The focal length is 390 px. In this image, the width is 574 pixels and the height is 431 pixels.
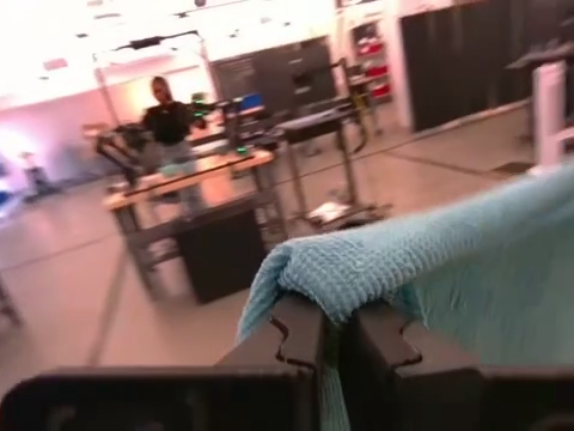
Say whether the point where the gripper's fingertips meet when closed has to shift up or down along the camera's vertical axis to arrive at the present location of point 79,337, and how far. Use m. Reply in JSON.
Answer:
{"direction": "down", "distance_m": 0.867}

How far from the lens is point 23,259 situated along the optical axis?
4404 millimetres

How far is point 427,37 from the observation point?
5.098m

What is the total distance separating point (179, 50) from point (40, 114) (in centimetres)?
192.6

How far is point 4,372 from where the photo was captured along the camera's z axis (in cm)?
262.0

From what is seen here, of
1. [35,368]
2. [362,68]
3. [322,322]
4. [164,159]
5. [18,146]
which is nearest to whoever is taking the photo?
[322,322]

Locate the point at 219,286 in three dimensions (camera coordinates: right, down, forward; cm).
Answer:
(-49.7, 52.3, 284.7)

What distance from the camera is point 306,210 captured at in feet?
11.984

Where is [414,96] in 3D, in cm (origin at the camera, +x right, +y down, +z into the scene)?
(177.0, -165.4, 536.2)

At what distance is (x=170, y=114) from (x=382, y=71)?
334.4cm

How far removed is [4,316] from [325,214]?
2904 millimetres

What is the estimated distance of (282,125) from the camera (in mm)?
3251

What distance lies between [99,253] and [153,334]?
209.1 centimetres

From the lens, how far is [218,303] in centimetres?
280.4

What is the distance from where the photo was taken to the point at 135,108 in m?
4.319

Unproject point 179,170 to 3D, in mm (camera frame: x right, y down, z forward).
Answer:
(-871, -364, 3162)

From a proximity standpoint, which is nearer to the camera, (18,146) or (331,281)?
(331,281)

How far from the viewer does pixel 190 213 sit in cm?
286.8

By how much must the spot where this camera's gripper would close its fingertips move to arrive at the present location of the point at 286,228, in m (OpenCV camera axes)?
(-0.017, 0.091, 3.306)

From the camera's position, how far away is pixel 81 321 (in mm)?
3011

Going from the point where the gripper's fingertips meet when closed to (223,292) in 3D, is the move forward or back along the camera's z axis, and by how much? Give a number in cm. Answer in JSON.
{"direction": "forward", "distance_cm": 275.5}

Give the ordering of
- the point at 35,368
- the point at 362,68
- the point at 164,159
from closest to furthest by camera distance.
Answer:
the point at 35,368 → the point at 164,159 → the point at 362,68

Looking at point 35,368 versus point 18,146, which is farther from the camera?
point 18,146

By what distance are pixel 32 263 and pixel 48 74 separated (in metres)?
2.183

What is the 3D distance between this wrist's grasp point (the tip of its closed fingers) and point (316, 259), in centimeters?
2.4

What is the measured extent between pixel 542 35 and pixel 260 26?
3002mm

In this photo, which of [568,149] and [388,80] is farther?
[388,80]
